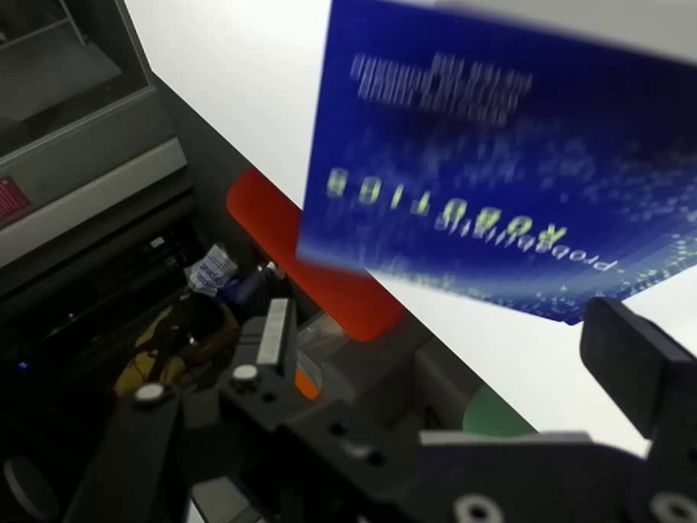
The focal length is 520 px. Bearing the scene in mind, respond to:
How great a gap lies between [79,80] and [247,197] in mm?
3464

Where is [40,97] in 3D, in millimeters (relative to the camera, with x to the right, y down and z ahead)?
(-2179, -1164, 3645)

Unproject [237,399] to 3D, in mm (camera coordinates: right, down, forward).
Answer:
(-23, 28, 107)

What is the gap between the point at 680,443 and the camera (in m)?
0.087

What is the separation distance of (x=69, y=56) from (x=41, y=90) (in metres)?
0.312

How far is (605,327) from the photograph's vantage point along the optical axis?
0.149 metres

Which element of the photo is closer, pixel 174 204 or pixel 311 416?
pixel 311 416

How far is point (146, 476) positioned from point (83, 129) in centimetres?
432.5

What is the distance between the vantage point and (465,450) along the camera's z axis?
8.8 cm

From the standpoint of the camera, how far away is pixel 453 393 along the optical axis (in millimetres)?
1669

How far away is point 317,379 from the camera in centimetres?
184.4

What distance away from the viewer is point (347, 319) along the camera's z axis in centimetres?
85.5

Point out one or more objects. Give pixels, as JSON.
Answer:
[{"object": "title", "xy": [495, 219]}]

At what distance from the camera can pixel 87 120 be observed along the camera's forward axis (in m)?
3.817

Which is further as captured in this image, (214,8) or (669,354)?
(214,8)

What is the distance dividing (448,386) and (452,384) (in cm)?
3.8

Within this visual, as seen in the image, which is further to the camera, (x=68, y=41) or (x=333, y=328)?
(x=68, y=41)

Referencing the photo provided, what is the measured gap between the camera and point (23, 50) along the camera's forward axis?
3497mm
